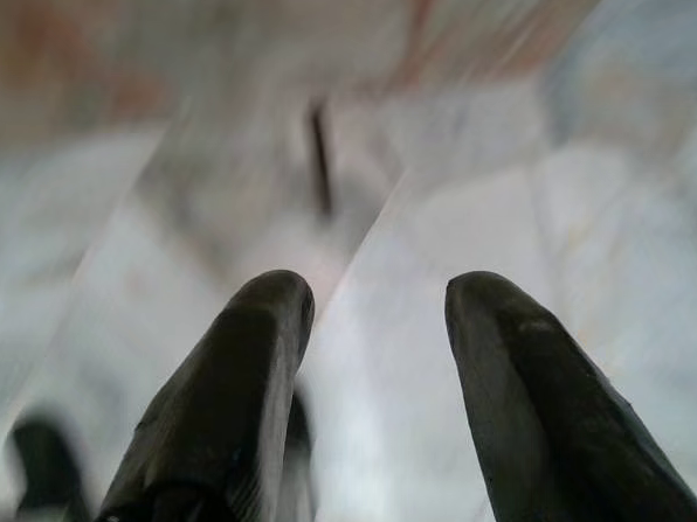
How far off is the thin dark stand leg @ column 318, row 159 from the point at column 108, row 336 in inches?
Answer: Straight line: 14.6 in.
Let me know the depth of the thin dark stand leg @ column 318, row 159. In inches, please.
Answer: Looks like 21.4 in.
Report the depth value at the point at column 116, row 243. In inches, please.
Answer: The depth is 25.1 in.
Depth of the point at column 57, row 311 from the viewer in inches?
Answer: 24.5 in from the camera.
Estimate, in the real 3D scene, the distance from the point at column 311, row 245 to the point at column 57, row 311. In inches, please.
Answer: I'd say 13.8 in.
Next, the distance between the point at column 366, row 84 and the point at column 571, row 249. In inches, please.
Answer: Close to 17.9 in.
